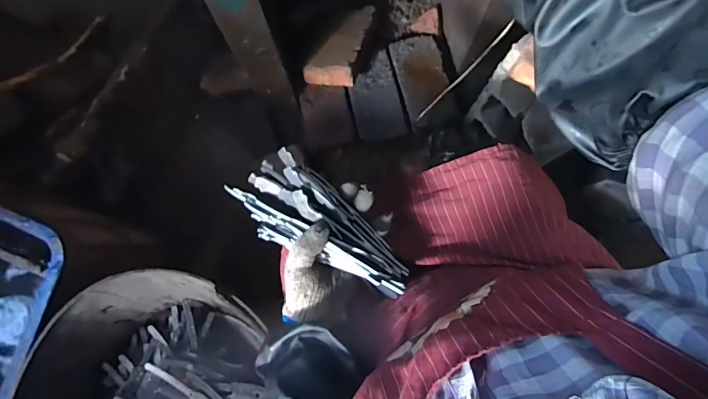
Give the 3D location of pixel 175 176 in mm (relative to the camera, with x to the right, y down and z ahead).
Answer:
(-462, -59, 1057)

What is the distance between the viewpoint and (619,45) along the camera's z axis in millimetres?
273

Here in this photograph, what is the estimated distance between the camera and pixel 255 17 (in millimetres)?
651

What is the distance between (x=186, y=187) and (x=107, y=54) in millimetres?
387

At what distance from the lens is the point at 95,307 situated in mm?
616

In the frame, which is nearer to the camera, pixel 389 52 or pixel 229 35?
pixel 229 35

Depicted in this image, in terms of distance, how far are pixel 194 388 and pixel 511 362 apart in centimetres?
58.1

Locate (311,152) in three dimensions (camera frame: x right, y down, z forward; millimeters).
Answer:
(-101, -110, 961)

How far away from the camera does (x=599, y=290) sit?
11.25 inches

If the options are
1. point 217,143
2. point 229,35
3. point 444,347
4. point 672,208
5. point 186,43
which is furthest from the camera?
point 217,143

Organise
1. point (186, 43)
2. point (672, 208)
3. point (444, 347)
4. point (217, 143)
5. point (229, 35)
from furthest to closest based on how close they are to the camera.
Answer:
point (217, 143) → point (186, 43) → point (229, 35) → point (444, 347) → point (672, 208)

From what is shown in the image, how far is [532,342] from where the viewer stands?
26.0 cm

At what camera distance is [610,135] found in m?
0.271

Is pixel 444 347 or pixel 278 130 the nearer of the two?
pixel 444 347

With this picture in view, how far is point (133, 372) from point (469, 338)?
628 mm

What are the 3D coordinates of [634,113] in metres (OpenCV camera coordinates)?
(0.179, -0.055, 0.260)

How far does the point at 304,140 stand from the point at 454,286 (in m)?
0.614

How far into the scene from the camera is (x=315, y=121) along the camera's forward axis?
3.160 feet

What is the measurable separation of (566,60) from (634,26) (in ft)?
0.162

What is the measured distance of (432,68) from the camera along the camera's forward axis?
94.7cm

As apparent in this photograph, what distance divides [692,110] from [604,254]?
0.320 m

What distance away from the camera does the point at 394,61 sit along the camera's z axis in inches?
38.43
